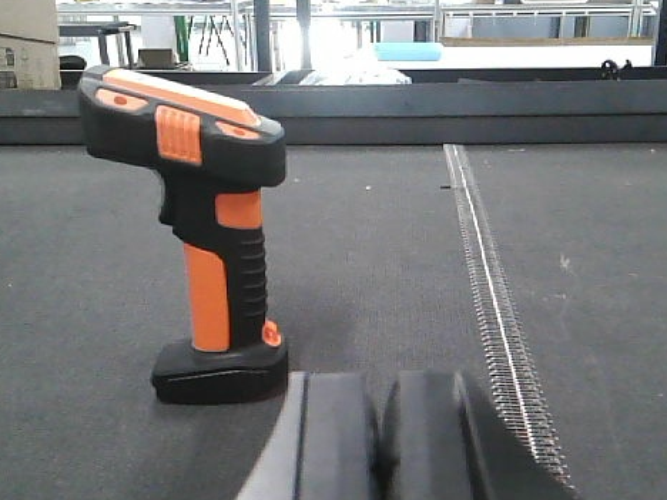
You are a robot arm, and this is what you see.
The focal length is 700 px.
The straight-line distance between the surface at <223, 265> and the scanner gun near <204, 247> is 15 mm.
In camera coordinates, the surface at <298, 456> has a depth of 92 mm.
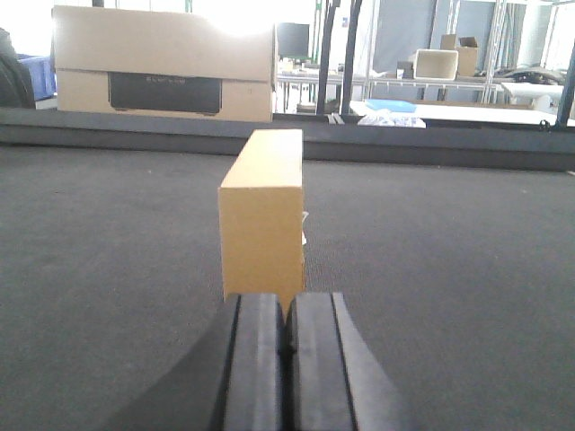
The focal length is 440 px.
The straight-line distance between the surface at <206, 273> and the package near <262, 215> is 205 mm.
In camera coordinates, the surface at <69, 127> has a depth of 983 mm.
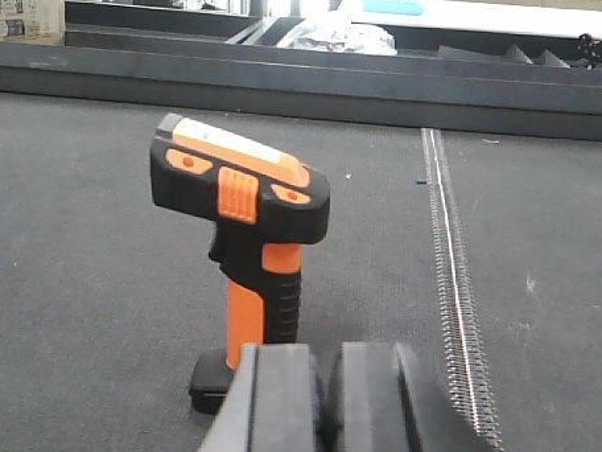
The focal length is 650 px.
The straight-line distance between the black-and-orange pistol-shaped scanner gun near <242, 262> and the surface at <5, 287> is 264 mm.
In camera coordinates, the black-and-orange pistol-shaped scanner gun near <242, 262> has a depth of 385 mm.
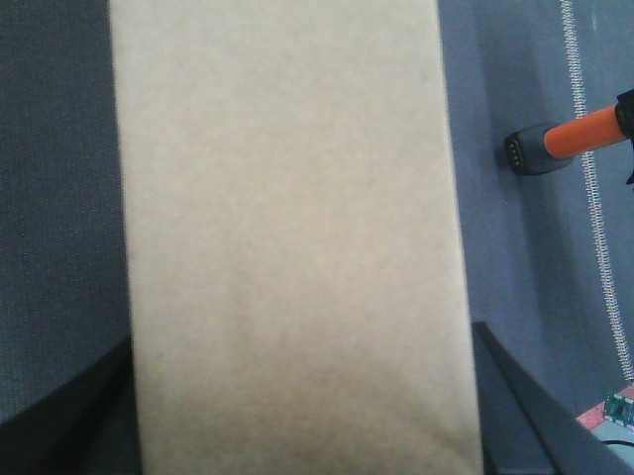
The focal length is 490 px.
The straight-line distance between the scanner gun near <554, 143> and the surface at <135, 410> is 494 mm.
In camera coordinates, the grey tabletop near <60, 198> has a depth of 263 mm.
